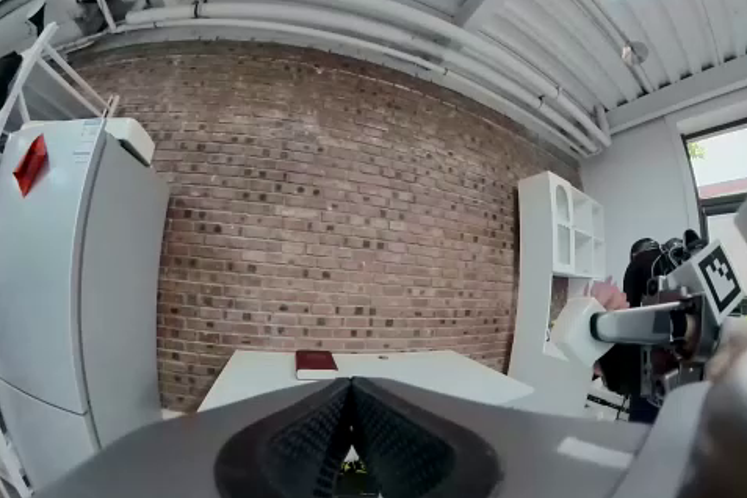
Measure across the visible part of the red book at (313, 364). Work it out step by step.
Real size ≈ 15.7 cm
Edge pixels: (296, 364), (335, 364)
Apparent size = 335 - 296 = 39 px
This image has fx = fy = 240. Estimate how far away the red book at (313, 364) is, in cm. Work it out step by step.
Distance from the camera = focal length * real size / apparent size = 240 * 15.7 / 39 = 96.6 cm
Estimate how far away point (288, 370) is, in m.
0.907
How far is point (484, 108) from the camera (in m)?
1.586
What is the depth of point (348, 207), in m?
1.226
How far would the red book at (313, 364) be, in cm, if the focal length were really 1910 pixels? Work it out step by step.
Distance from the camera = focal length * real size / apparent size = 1910 * 15.7 / 39 = 768.9 cm
